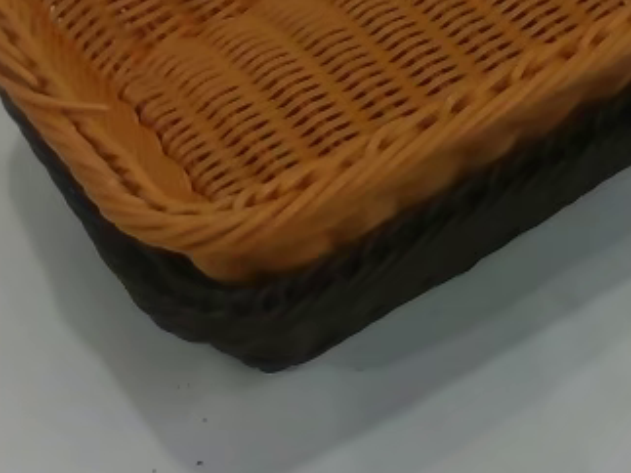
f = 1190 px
Input: Give me the range from the camera to the surface at <483, 106>. Use mm. Number only.
Output: 342
Input: Please report the distance between the lens and the surface at <231, 268>. Use mm. Number only.
Output: 361
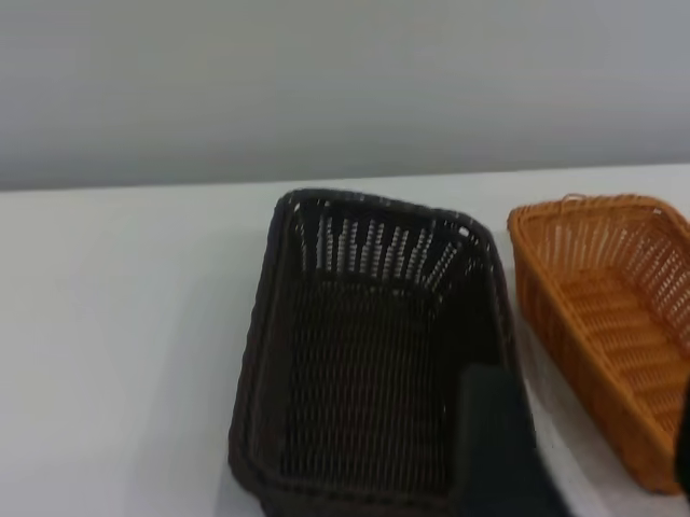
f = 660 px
Input: Give me the range from the camera to the black basket seen at <367, 354>. Use mm. Number only.
Output: 588
Input: Please report the distance between the lens and the surface at <378, 200>. Use mm. Number only.
Output: 607
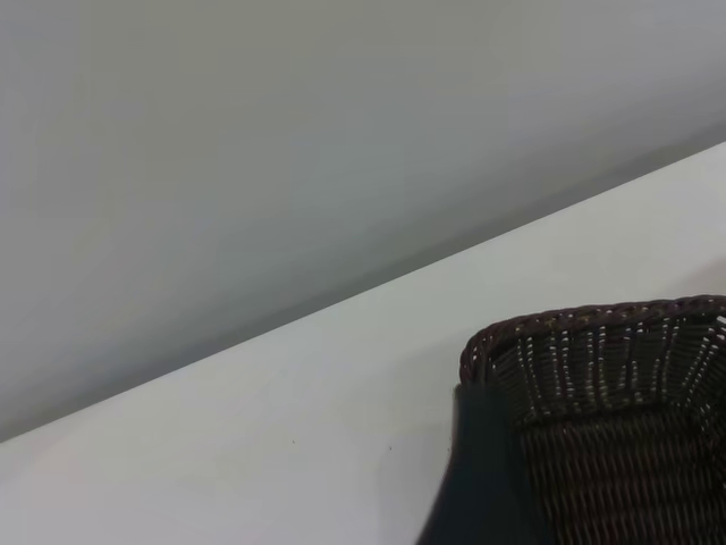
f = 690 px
Input: Give me the range from the camera to the surface at <415, 277>. Use mm. Number only.
Output: 654
Input: Please report the distance between the lens and the surface at <656, 396>. Use mm. Number only.
Output: 517
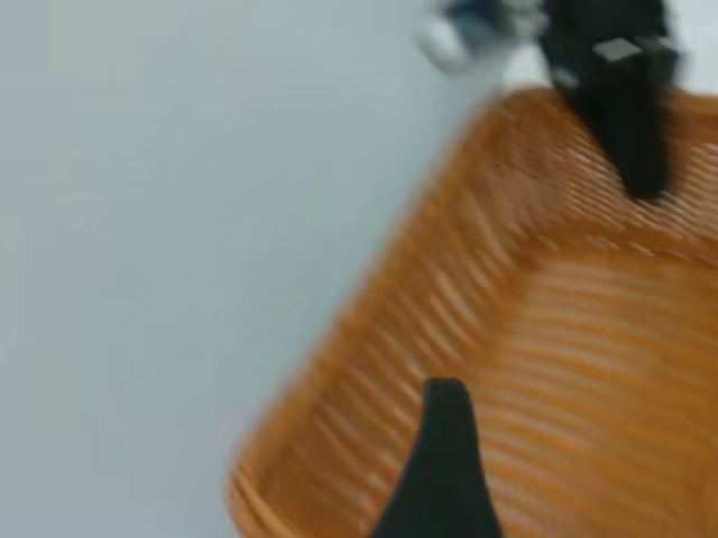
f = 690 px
Input: Give me the range from the camera to the surface at <2, 68>. Use mm. Number only.
Output: 504
Input: Please report the distance between the lens and the surface at <143, 119>. Use mm. Number only.
Output: 590
